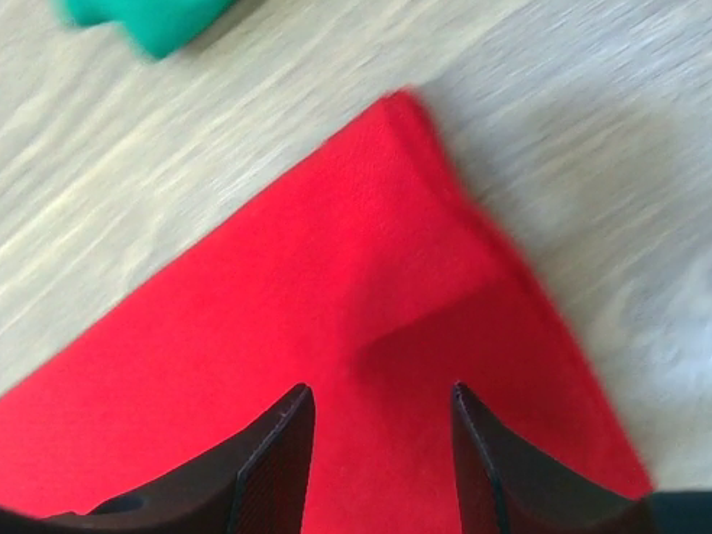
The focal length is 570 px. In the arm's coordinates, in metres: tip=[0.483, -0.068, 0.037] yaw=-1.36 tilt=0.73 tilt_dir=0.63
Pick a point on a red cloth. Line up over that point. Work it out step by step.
Red cloth: at (361, 282)
Going straight down, the gripper lands at: (400, 377)
Gap right in the image ≈ -0.012 m
Gap up in the image ≈ 0.027 m
Image right, in the arm's axes = (cos(yaw), sin(yaw)) = (cos(-1.36), sin(-1.36)) = (0.209, -0.978)
Image up, in the arm's axes = (-sin(yaw), cos(yaw)) = (0.978, 0.209)
Move = gap right × image right + gap up × image up = -0.012 × (0.209, -0.978) + 0.027 × (0.978, 0.209) = (0.024, 0.017) m
Target = tip + move = (0.483, -0.068) + (0.024, 0.017) = (0.507, -0.051) m
Length of the move = √(0.024² + 0.017²) = 0.029 m
Lined up before moving (within 0.02 m)? 0.029 ≥ 0.02, so no
